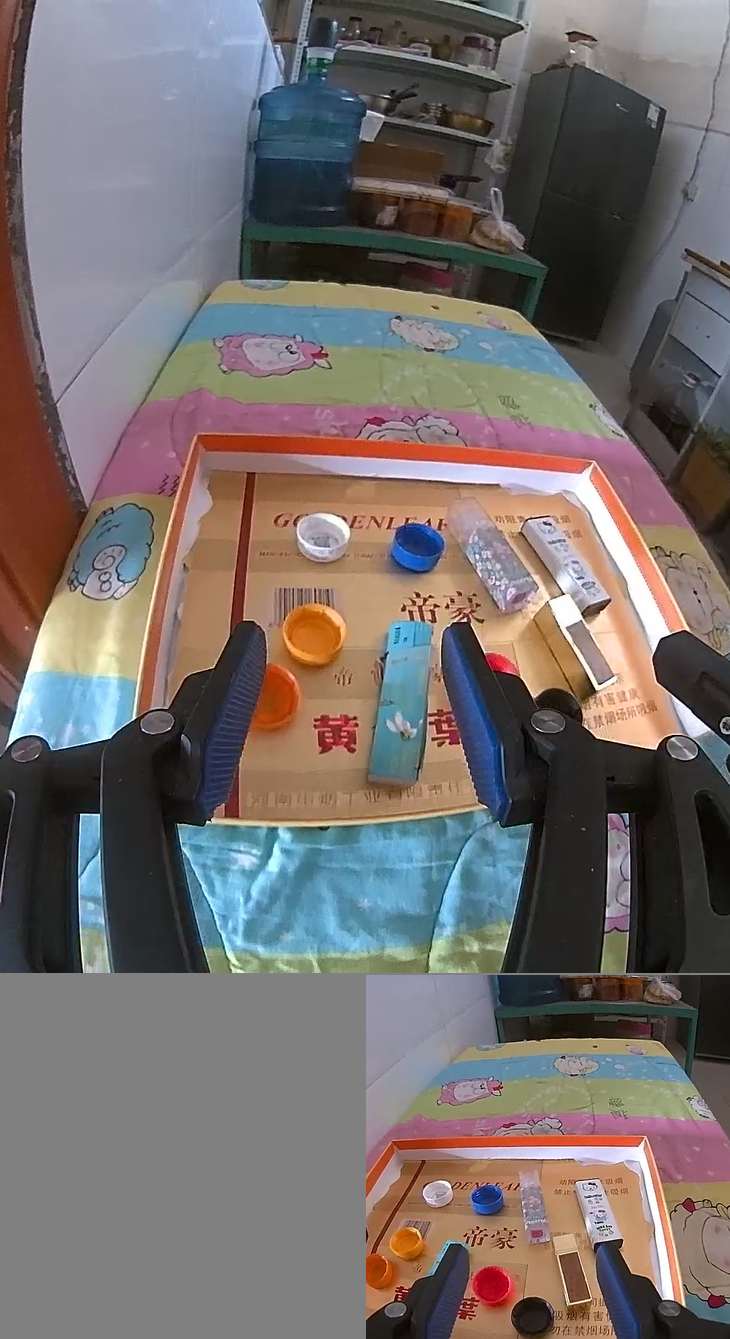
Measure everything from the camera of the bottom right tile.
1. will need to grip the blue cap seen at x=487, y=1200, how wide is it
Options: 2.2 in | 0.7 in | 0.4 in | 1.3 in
1.3 in
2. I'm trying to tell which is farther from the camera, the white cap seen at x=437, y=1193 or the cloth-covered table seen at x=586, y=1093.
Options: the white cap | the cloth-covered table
the cloth-covered table
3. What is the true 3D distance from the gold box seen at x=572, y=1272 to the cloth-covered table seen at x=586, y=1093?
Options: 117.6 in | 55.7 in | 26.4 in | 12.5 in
12.5 in
